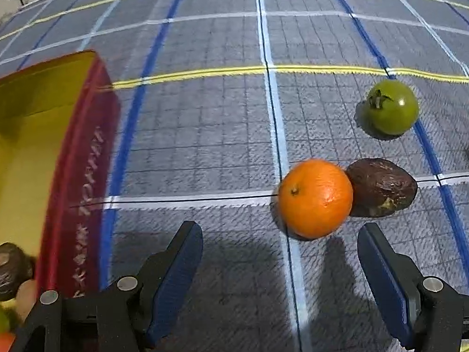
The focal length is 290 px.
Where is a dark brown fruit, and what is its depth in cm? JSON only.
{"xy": [385, 189], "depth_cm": 13.3}
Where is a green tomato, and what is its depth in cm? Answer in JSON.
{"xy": [393, 103], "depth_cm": 17.0}
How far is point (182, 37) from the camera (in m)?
0.256
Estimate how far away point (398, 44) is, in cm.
26.6
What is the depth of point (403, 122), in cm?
17.2
